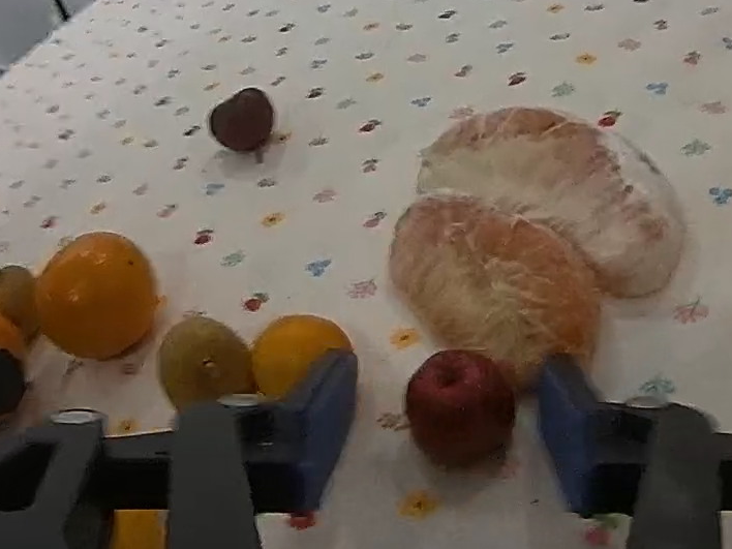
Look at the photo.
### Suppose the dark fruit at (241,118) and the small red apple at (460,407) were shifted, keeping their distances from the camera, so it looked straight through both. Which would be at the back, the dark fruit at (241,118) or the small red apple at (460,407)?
the dark fruit

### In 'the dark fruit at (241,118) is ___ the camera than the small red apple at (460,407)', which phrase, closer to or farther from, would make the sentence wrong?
closer to

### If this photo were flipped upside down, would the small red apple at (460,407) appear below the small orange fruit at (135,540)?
yes

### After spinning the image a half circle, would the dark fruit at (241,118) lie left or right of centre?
right

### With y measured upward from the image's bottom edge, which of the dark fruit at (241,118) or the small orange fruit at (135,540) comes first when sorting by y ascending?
the small orange fruit

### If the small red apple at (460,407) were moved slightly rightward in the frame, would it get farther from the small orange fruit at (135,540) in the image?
yes

